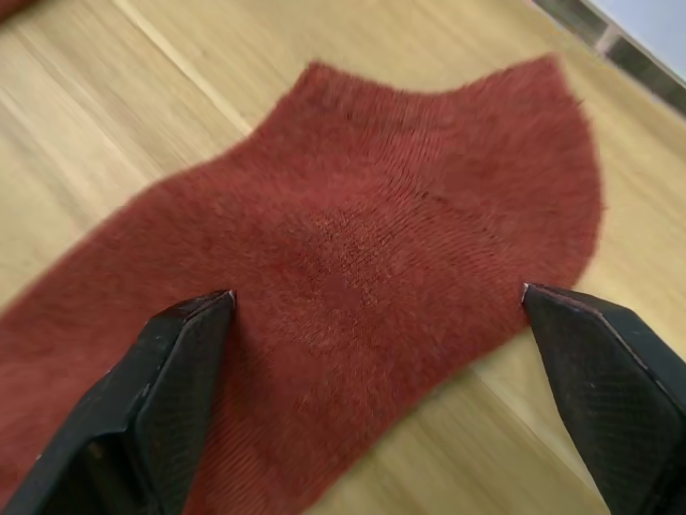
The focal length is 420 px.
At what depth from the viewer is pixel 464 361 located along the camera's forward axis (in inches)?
3.85

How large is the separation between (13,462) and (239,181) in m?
0.077

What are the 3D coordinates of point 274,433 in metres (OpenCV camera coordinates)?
(-0.014, 0.039, 0.088)

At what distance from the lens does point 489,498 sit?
0.311ft

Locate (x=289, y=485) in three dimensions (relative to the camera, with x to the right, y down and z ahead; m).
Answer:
(-0.011, 0.049, 0.087)

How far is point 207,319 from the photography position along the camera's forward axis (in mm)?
80

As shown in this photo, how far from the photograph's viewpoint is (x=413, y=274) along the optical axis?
0.099m

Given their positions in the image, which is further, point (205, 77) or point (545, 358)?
point (205, 77)

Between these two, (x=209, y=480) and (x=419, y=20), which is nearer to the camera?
(x=209, y=480)

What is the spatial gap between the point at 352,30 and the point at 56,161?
0.097 metres

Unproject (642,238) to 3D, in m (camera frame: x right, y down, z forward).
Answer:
(0.083, -0.004, 0.114)

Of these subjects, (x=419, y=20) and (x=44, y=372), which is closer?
(x=44, y=372)

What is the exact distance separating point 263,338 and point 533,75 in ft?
0.356

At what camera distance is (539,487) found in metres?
0.095

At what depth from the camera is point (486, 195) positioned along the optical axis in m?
0.110

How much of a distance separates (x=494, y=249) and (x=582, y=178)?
0.120 feet

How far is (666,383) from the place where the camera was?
0.194 ft

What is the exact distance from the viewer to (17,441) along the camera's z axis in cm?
8.5

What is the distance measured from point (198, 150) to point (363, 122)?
0.047 m

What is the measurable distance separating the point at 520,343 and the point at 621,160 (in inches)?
2.52

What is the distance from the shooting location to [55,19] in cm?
13.2
